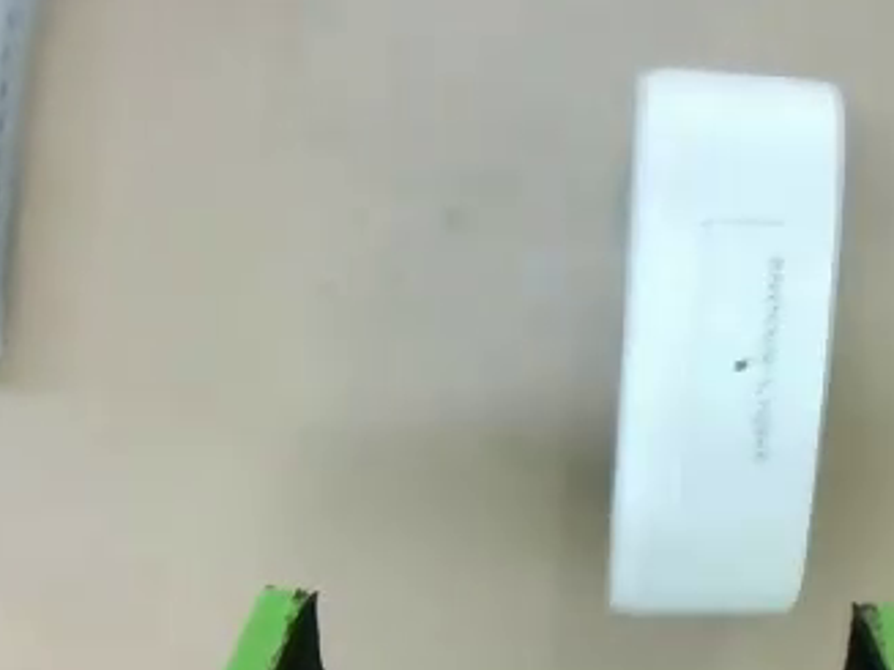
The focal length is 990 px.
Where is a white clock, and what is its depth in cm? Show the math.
Pixel: (728, 337)
Endpoints: (714, 613), (741, 74)
Size in pixels = sqrt((741 - 714)^2 + (613 - 74)^2) = 540 px
Physical size: about 13.6 cm
Depth = focal length * physical size / size in pixels = 990 * 13.6 / 540 = 24.9 cm
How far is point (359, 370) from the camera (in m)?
0.304
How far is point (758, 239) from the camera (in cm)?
22.8
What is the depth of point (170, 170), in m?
0.305
